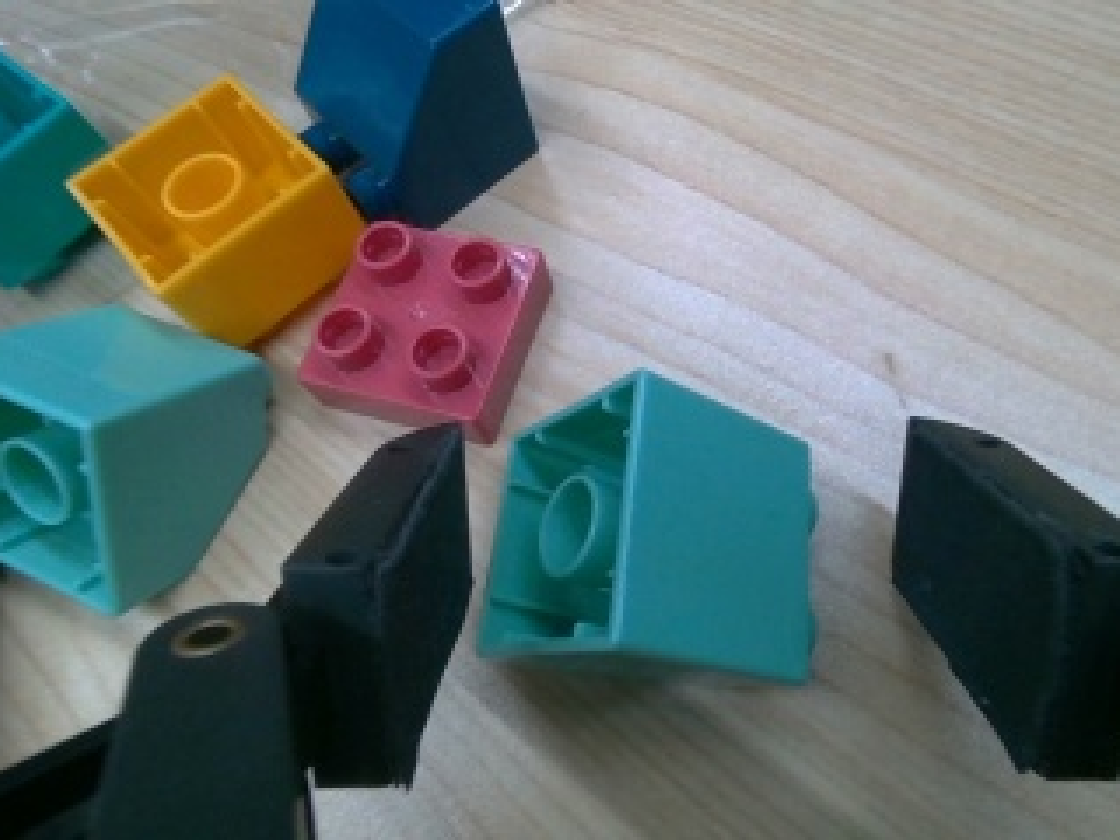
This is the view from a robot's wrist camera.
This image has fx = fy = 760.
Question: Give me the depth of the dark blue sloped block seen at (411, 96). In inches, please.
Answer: Looks like 4.6 inches.

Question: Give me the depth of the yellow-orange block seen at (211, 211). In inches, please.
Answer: Looks like 4.5 inches.

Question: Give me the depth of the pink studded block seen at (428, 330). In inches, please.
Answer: Looks like 4.4 inches.

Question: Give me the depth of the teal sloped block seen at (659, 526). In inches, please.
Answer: Looks like 3.1 inches.

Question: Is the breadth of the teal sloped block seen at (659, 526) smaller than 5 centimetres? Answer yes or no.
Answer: yes

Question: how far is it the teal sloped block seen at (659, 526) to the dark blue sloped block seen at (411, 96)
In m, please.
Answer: approx 0.081 metres

